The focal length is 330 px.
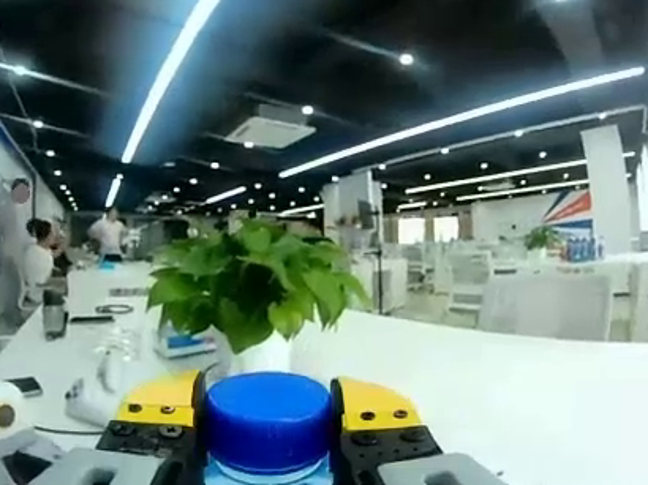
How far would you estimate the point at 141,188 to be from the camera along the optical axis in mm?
4704

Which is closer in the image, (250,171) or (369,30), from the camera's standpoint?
(369,30)

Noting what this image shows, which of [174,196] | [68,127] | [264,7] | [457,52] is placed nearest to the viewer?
[264,7]

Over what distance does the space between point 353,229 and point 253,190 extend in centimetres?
168.0

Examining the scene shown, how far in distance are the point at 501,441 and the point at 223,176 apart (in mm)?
5131

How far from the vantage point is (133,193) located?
4.698 m

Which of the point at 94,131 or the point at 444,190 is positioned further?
the point at 444,190

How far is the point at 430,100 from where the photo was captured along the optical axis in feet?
10.706

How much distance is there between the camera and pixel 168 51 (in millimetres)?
2247

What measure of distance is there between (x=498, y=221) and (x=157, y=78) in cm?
485.0

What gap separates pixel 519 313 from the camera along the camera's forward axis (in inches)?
37.58

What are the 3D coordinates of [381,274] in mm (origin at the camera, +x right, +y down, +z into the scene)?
(767, 420, 4359)

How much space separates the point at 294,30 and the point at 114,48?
1571 millimetres

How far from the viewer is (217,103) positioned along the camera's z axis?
10.604ft

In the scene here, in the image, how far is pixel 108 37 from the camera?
1.919m

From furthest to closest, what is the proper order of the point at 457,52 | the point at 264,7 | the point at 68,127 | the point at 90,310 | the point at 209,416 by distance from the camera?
1. the point at 68,127
2. the point at 457,52
3. the point at 264,7
4. the point at 90,310
5. the point at 209,416

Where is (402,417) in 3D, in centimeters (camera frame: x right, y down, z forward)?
(2.3, 4.7, 8.0)

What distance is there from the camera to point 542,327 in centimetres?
86.1

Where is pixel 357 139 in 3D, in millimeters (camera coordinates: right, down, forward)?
(470, -1323, 4202)

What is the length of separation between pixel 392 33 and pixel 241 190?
11.104ft

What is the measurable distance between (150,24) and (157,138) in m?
2.109

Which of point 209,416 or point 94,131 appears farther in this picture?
point 94,131

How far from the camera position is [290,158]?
476.2 centimetres
